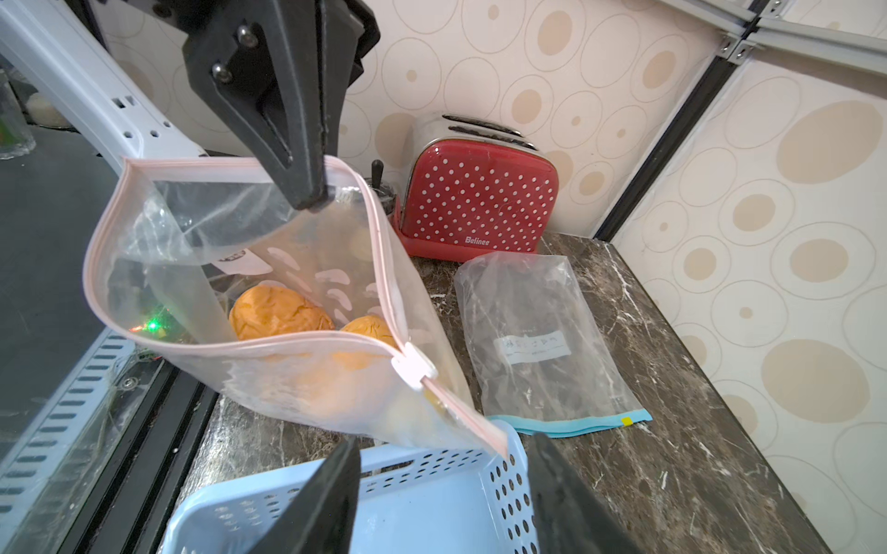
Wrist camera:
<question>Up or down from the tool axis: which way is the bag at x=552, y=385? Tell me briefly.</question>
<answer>It's down in the gripper's frame.</answer>
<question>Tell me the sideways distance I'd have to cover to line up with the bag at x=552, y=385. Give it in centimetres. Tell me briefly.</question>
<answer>It's 14.9cm to the right.</answer>
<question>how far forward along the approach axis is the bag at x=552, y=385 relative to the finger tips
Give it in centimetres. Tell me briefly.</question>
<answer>25.7cm in the pointing direction.</answer>
